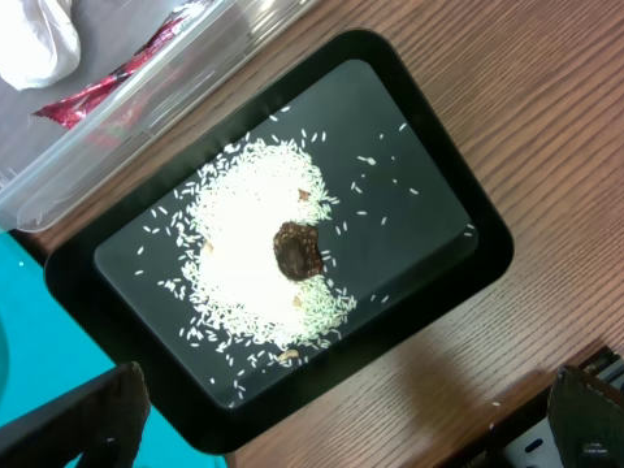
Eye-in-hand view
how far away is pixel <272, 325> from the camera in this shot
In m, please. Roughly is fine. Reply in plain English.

Its depth is about 0.33 m.

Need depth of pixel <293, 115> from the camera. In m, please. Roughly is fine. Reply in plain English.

Its depth is about 0.30 m.

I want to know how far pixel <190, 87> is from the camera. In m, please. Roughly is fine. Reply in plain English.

Its depth is about 0.29 m.

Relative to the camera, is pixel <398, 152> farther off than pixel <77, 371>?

nope

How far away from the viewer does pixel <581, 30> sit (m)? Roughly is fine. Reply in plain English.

Roughly 0.28 m from the viewpoint.

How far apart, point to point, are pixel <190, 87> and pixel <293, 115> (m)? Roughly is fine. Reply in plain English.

It comes to 0.07 m.

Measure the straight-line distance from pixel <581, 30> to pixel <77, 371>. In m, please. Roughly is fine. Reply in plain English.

About 0.45 m.

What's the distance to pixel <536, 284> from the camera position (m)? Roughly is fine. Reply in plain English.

Somewhere near 0.32 m.

